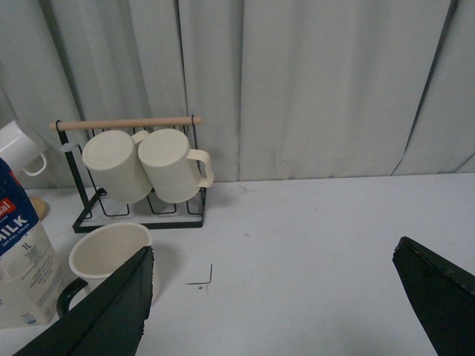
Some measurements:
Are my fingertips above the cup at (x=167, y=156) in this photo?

no

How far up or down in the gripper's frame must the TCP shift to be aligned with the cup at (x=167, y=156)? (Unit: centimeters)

10.7 down

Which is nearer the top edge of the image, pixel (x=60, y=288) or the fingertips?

the fingertips

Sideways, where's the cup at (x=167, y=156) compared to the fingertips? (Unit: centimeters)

10.8 to the left

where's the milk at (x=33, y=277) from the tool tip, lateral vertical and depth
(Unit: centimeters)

23.9 to the left, 19.0 down and 15.5 forward

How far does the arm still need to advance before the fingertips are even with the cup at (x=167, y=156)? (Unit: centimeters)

30.0

